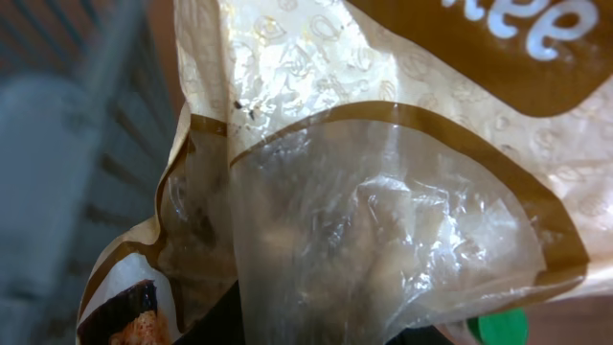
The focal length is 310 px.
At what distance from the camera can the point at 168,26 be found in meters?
0.483

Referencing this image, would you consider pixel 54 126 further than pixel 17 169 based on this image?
Yes

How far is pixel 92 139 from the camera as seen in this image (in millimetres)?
414

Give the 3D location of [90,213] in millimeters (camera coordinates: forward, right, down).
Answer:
(384, -271, 49)

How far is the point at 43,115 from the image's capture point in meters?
0.405

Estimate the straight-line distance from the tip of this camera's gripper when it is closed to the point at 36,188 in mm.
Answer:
426

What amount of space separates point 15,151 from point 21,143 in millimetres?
13

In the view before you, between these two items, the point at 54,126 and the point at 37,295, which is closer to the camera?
the point at 37,295

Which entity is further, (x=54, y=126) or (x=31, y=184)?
(x=54, y=126)

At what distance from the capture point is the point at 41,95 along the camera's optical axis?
412mm

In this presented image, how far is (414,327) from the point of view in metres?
0.060

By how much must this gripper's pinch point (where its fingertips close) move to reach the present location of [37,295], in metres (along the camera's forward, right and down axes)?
(0.255, -0.306, 0.105)

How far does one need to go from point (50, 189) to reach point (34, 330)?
6.28 inches

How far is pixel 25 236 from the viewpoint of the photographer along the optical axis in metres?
0.351

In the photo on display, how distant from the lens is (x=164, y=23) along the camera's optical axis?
483 mm

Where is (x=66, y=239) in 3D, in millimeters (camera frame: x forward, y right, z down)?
(368, -288, 78)

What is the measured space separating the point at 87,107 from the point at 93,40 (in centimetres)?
11.1

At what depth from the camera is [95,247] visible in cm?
37.9

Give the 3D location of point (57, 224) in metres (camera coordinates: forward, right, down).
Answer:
(0.367, -0.298, 0.061)

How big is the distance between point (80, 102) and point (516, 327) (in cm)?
64.0

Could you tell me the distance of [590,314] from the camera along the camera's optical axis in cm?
47.4

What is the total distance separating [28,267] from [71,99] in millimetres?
222

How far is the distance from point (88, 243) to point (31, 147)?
14.4cm

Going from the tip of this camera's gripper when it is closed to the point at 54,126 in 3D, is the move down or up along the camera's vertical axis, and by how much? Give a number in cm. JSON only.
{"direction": "up", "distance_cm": 9.5}
